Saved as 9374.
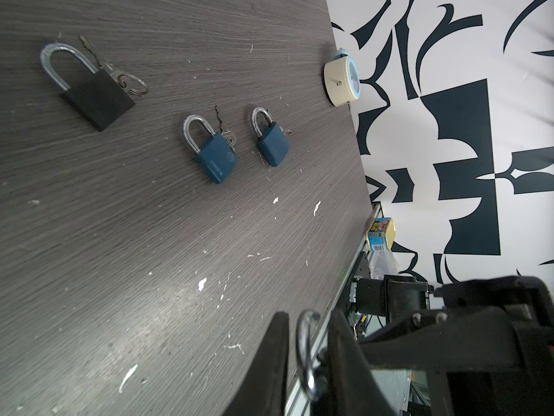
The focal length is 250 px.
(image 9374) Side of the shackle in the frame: left.
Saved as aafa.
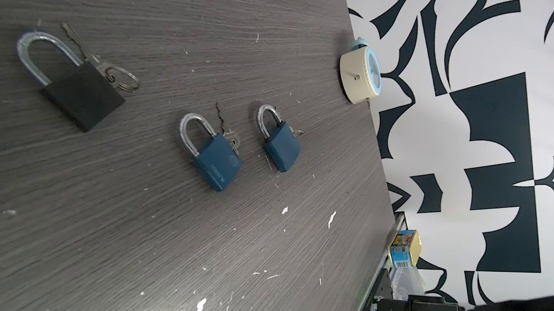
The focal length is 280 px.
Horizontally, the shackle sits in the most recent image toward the left.
